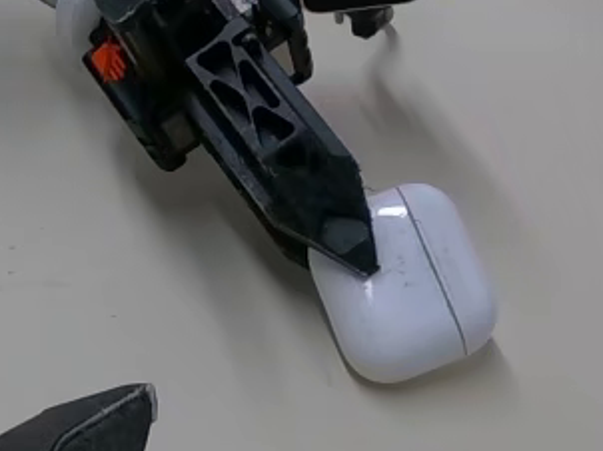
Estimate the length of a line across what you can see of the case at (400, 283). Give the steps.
True size ≈ 5.4 cm
Endpoints: (367, 199), (435, 370)
Size in pixels = √((435 - 367)² + (370 - 199)²) = 184 px
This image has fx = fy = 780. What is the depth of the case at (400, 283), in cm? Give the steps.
Distance = focal length · true size / size in pixels = 780 · 5.4 / 184 = 22.9 cm
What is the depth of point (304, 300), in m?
0.24
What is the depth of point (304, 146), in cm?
21.4
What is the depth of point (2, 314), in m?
0.22
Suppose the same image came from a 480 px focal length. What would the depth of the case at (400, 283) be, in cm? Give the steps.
Distance = focal length · true size / size in pixels = 480 · 5.4 / 184 = 14.1 cm
